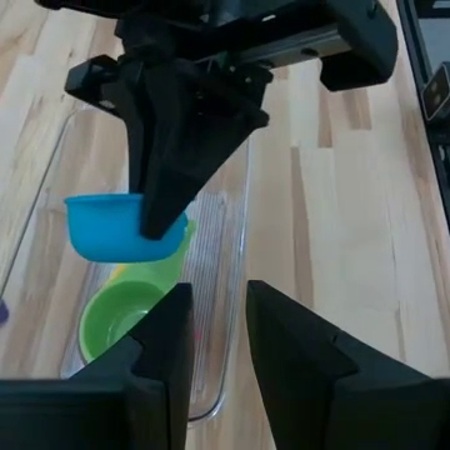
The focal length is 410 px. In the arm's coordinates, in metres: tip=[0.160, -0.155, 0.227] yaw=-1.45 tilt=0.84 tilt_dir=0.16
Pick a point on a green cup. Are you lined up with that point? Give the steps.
Green cup: pixel (131, 293)
Going straight down, the gripper lands at: (208, 398)
Error right in the picture ≈ -0.059 m
Error up in the picture ≈ 0.073 m
Picture right, in the arm's axes = (cos(yaw), sin(yaw)) = (cos(-1.45), sin(-1.45)) = (0.121, -0.993)
Picture up, in the arm's axes = (-sin(yaw), cos(yaw)) = (0.993, 0.121)
Move = error right × picture right + error up × picture up = -0.059 × (0.121, -0.993) + 0.073 × (0.993, 0.121) = (0.065, 0.067) m
New position = tip + move = (0.160, -0.155) + (0.065, 0.067) = (0.225, -0.088) m
Distance to move = √(0.065² + 0.067²) = 0.093 m
Lined up (within 0.02 m)? 0.093 ≥ 0.02, so no
